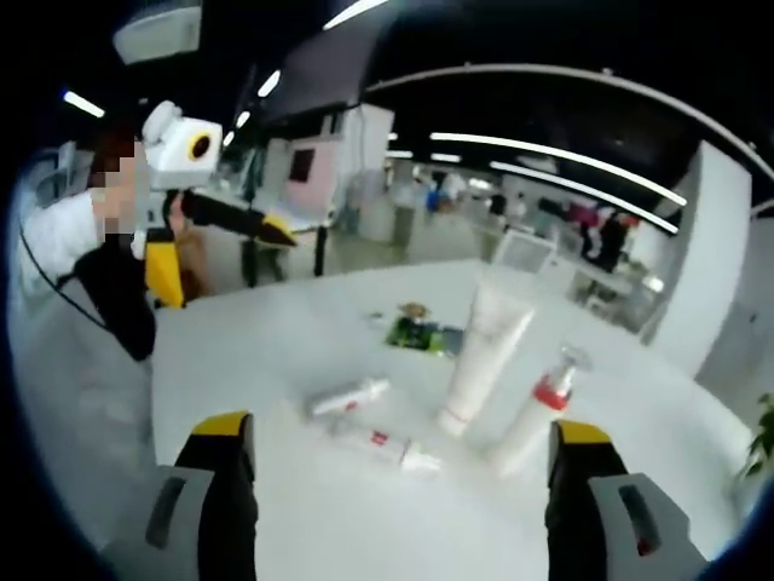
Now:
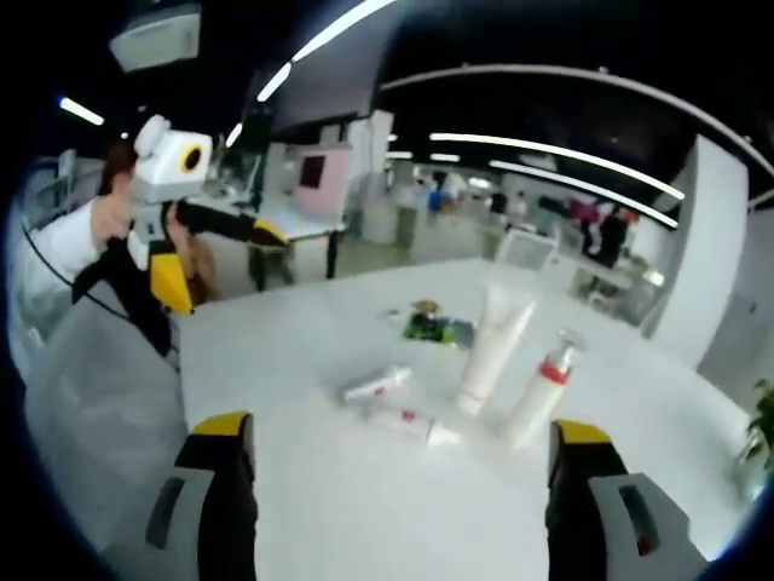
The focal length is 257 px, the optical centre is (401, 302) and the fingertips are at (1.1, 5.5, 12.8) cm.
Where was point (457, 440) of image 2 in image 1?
[436, 466]
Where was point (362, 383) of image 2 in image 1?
[333, 395]
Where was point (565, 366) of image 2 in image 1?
[565, 389]
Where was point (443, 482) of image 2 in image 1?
[416, 513]
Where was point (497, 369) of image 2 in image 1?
[489, 380]
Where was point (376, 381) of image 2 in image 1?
[349, 395]
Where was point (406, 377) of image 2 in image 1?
[384, 389]
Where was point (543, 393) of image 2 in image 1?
[539, 418]
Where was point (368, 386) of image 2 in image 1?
[339, 400]
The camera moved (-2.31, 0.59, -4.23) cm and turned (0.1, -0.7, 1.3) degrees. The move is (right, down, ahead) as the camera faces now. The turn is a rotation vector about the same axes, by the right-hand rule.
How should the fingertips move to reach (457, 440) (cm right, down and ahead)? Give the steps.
In image 1: (436, 466)
Lens distortion: too large to triangulate
Depth ≈ 26.9 cm
Right of the camera ≈ 6.6 cm
Down from the camera ≈ 16.4 cm
From the fingertips = (right, down, depth) - fingertips = (6.6, 16.4, 26.9) - (1.1, 5.5, 12.8) = (5.5, 10.9, 14.1) cm
Is that point where the fingertips would close? no
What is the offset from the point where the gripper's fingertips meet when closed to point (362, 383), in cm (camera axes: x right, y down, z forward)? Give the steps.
In image 1: (333, 395)
Lens distortion: too large to triangulate
Depth ≈ 32.6 cm
Right of the camera ≈ -5.2 cm
Down from the camera ≈ 10.7 cm
From the fingertips = (right, down, depth) - fingertips = (-5.2, 10.7, 32.6) - (1.1, 5.5, 12.8) = (-6.3, 5.2, 19.8) cm
Is that point where the fingertips would close? no
